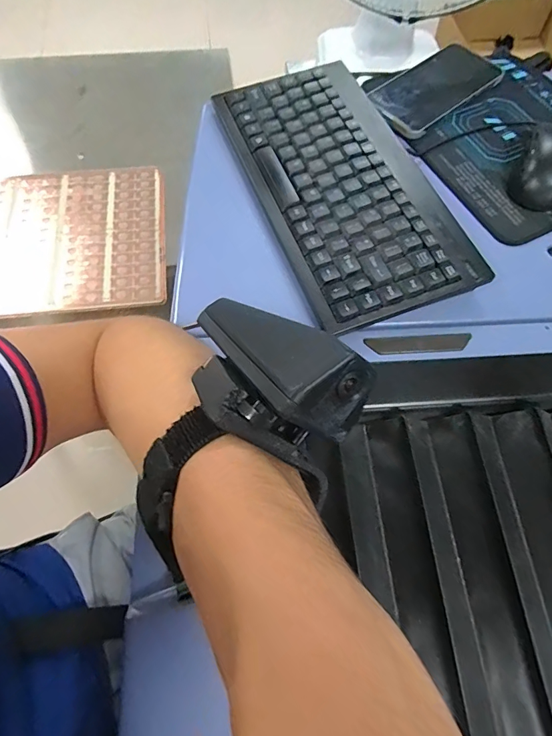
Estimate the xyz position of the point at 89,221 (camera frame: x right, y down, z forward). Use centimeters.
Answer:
(-32.4, -25.5, 71.5)

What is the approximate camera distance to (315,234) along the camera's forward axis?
0.346 m

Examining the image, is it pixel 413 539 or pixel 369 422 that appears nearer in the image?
pixel 413 539

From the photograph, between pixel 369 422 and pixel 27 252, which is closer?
pixel 369 422

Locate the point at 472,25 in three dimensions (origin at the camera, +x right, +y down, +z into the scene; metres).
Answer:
(0.441, -0.770, 0.924)

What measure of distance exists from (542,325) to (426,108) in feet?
0.882

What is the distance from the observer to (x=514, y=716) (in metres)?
0.244

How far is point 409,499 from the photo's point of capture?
0.963 ft

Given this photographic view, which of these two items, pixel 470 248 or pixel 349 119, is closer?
pixel 470 248

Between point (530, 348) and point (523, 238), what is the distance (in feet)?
0.377

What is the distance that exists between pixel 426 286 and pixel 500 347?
0.257 ft

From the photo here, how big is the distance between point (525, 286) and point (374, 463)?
0.204 meters

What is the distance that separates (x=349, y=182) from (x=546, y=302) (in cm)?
19.8

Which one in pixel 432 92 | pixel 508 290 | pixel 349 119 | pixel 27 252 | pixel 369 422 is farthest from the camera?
pixel 27 252

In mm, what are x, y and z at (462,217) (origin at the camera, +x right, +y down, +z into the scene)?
(169, -136, 372)

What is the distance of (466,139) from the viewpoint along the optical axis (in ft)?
1.392

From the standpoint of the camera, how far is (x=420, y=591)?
26.8 cm

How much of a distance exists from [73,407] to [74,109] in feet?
2.973

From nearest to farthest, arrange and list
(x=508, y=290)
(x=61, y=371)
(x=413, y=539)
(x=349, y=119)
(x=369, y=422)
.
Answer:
(x=61, y=371), (x=413, y=539), (x=369, y=422), (x=508, y=290), (x=349, y=119)

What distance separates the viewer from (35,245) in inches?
27.99

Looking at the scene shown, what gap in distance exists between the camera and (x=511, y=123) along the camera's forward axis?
0.437 metres

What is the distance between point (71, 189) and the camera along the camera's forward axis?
2.452ft

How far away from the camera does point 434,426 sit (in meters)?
0.315
